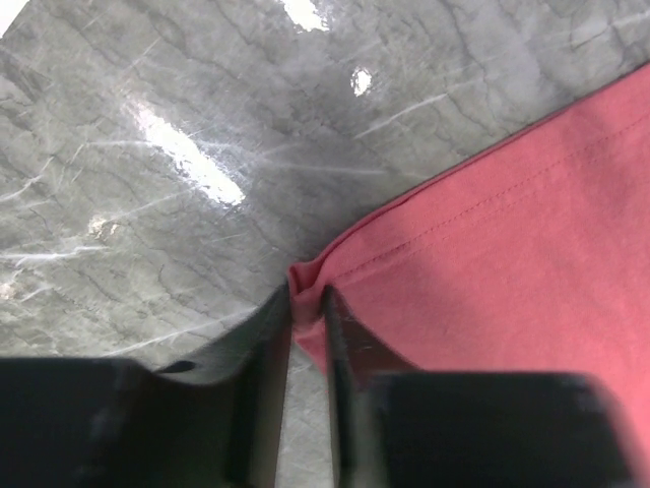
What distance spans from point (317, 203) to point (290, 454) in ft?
0.409

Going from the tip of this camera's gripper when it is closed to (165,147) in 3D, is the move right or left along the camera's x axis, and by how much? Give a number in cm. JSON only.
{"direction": "left", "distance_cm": 4.6}

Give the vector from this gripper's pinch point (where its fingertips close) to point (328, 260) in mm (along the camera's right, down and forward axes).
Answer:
(8, -13, -5)

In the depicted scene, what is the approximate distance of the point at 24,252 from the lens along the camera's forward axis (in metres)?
0.142

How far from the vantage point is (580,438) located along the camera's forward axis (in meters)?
0.030

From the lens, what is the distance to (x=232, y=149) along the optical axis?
0.130 m

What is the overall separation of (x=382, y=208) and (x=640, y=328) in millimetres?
125

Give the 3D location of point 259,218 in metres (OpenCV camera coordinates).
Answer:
(-0.023, -0.010, 0.140)

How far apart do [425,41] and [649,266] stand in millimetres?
123

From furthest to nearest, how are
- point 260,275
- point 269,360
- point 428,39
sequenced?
1. point 260,275
2. point 428,39
3. point 269,360

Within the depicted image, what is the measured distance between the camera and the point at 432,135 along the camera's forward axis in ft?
0.430

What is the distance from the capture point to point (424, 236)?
143mm

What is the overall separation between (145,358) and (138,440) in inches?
5.49

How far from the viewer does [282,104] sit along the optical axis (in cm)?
12.6

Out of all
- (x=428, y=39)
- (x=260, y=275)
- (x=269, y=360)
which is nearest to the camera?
(x=269, y=360)

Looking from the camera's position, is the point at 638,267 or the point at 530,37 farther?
the point at 638,267

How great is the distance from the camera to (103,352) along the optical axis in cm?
16.1

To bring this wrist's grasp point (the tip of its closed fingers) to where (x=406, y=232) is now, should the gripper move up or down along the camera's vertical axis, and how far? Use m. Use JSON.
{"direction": "up", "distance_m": 0.023}

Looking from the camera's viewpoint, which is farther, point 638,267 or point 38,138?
point 638,267

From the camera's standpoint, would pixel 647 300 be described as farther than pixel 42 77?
Yes

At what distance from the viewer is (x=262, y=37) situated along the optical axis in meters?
0.118

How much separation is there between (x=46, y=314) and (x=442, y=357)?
15.9cm

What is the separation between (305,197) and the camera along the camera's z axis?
138 millimetres

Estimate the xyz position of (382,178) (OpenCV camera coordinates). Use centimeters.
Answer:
(2.0, -2.3, 13.6)

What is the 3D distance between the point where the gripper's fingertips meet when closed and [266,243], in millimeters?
24

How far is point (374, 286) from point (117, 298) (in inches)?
3.86

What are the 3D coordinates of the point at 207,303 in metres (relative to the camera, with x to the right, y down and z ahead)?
(-0.045, 0.022, 0.153)
